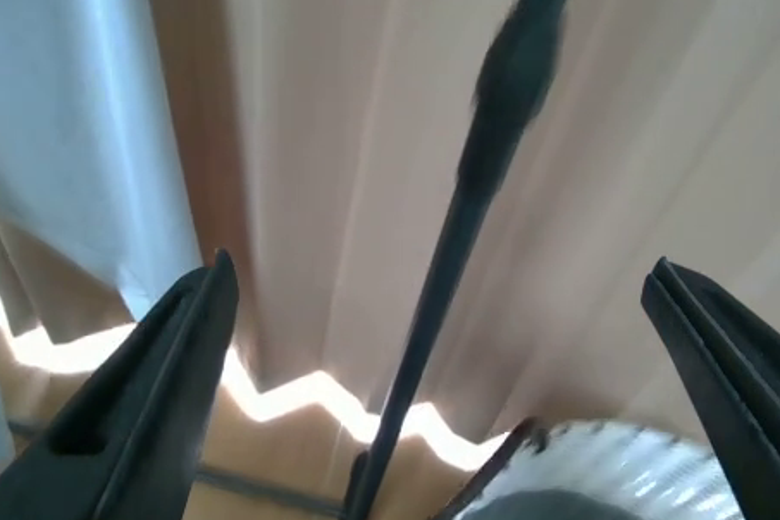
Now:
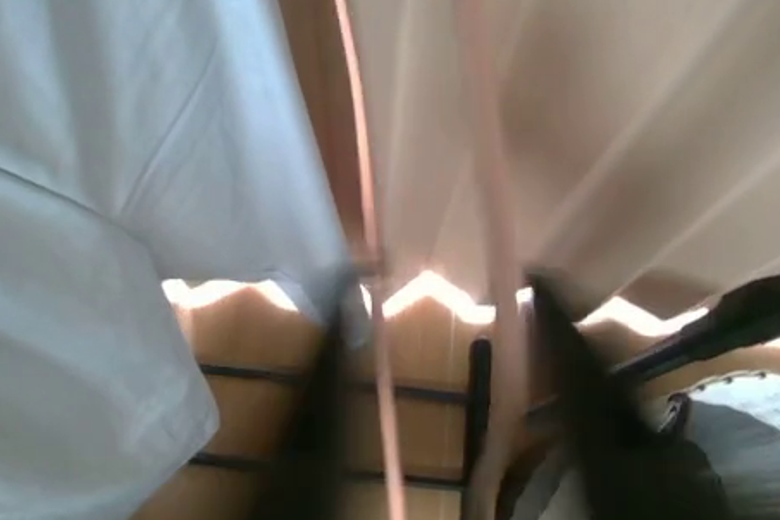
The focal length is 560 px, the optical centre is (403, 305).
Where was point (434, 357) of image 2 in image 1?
[311, 467]
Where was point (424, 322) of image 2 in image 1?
[306, 432]
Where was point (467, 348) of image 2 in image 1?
[350, 463]
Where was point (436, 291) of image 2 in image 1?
[325, 397]
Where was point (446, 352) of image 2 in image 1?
[326, 464]
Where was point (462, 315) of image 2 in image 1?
[350, 428]
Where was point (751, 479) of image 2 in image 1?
out of view
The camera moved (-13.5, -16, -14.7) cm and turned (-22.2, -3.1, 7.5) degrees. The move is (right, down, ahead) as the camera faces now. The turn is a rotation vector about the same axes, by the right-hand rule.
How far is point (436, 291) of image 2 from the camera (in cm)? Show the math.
Match in image 1: (325, 397)
Lens distortion: small
Without the rotation = (325, 397) rotated by (22.2, 3.1, -7.5) degrees = (354, 185)
Parallax in y = 185 - 291 = -106 px
Pixels from centre = 185 - 305 = -120 px
Depth = (focal length * move down - pixels from centre * move ahead) / parallax = (560 * (-16) - (-120) * (-14.7)) / (-106) = (-8960 - 1764) / (-106) = -10724 / (-106) = 101.2 cm
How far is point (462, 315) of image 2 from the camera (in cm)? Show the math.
Match in image 1: (350, 428)
Lens distortion: small
Without the rotation = (350, 428) rotated by (22.2, 3.1, -7.5) degrees = (383, 213)
Parallax in y = 213 - 315 = -102 px
Pixels from centre = 213 - 305 = -92 px
Depth = (focal length * move down - pixels from centre * move ahead) / parallax = (560 * (-16) - (-92) * (-14.7)) / (-102) = (-8960 - 1352.4) / (-102) = -10312.4 / (-102) = 101.1 cm
